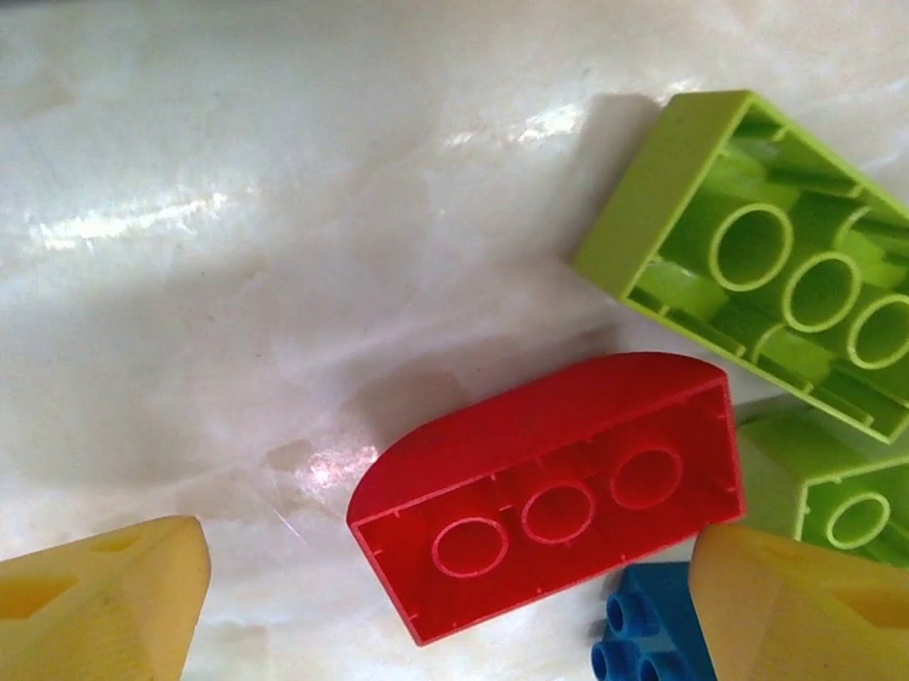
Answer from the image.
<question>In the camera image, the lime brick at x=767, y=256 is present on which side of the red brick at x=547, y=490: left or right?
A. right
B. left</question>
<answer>A</answer>
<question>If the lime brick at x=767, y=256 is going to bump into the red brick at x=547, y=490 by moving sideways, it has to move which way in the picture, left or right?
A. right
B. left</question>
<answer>B</answer>
